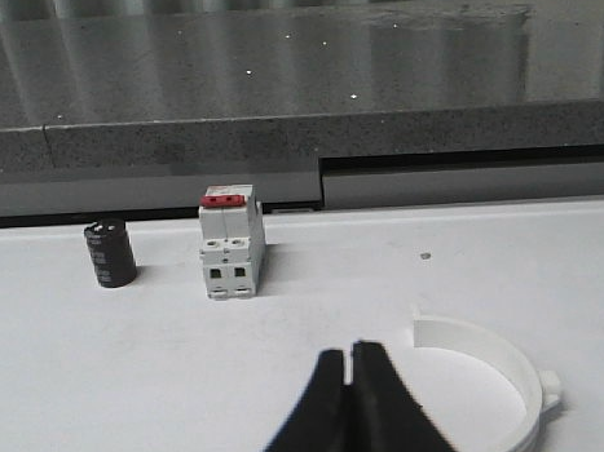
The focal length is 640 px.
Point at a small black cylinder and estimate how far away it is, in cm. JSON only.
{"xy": [107, 239], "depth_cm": 47.6}
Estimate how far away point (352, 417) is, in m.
0.093
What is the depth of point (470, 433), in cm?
34.4
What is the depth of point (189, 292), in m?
0.482
